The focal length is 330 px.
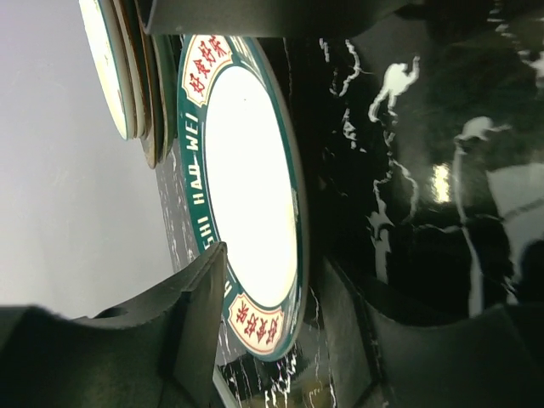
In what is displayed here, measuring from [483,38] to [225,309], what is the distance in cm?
22.3

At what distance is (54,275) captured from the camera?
2.266 ft

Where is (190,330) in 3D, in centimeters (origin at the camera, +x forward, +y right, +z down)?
(8.7, -2.2, 3.2)

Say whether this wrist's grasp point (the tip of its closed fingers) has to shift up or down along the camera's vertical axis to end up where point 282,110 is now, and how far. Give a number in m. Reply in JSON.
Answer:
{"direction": "up", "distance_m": 0.054}

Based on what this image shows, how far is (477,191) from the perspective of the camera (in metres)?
0.08

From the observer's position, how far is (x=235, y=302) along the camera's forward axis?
0.792 feet

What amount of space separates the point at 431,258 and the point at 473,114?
0.04 m

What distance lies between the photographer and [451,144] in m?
0.09

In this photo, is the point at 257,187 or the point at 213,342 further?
the point at 257,187

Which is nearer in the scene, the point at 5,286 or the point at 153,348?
the point at 153,348

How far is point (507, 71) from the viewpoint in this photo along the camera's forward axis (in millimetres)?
72

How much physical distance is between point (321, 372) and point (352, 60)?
0.501ft

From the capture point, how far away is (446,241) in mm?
93

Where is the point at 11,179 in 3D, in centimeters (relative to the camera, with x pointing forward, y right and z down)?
(64.5, -51.8, -5.5)

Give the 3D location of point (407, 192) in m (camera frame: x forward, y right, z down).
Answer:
(0.103, 0.041, -0.005)

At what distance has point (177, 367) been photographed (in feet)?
0.25

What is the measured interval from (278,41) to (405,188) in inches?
3.87

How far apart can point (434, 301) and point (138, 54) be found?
323mm

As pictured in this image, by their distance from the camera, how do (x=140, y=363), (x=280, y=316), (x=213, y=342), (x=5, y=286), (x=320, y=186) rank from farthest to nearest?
(x=5, y=286), (x=280, y=316), (x=320, y=186), (x=213, y=342), (x=140, y=363)

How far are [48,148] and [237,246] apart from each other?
0.63 meters

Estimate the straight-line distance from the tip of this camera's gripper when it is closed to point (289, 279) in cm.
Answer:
2.8

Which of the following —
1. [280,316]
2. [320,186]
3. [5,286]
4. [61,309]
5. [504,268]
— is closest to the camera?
[504,268]

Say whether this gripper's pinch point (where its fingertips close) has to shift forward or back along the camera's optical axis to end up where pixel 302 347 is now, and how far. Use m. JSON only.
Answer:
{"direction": "forward", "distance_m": 0.045}

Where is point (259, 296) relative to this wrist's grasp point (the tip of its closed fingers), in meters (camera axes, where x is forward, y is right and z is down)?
(0.065, -0.008, 0.038)

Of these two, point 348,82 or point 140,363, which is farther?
point 348,82

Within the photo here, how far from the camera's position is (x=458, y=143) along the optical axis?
0.09 meters

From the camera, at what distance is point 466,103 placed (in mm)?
81
